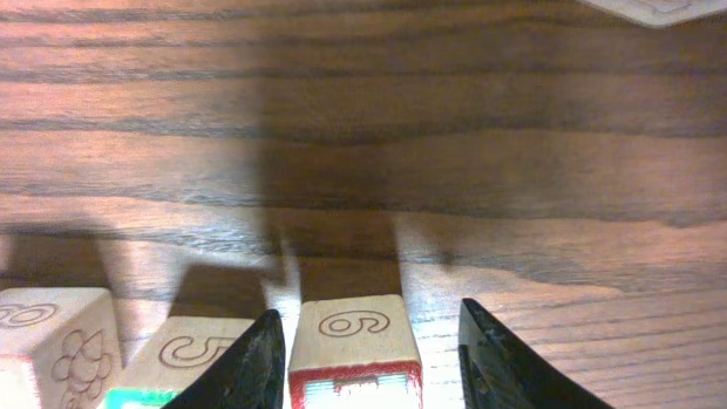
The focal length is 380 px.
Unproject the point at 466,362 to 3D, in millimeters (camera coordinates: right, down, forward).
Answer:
(24, 38, 91)

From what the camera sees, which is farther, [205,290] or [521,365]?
[205,290]

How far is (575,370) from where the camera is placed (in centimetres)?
12.1

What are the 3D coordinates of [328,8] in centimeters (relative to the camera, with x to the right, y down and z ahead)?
(-0.9, -4.9, 9.3)

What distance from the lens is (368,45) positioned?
9.6 cm

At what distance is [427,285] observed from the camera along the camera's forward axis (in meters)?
0.112

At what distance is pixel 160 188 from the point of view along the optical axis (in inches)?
3.98

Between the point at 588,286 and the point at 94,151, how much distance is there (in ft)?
0.474

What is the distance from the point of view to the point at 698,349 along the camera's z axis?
12.2 centimetres

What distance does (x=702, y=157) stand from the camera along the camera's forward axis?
0.107 m

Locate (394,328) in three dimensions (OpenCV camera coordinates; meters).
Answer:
(0.008, 0.031, 0.094)

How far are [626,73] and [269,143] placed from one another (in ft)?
0.319

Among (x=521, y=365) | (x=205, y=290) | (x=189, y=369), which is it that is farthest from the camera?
(x=205, y=290)

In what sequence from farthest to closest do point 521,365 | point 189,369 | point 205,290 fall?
point 205,290 > point 189,369 > point 521,365

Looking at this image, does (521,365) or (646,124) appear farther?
(646,124)

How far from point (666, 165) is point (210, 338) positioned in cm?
13.5

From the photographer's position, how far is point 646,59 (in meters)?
0.100

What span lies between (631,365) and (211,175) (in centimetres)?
14.1

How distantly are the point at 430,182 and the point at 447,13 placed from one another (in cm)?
4.3

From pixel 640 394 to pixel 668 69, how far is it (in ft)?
0.333

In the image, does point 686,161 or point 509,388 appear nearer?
point 509,388

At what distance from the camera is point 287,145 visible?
100mm

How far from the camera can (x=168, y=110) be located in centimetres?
9.7
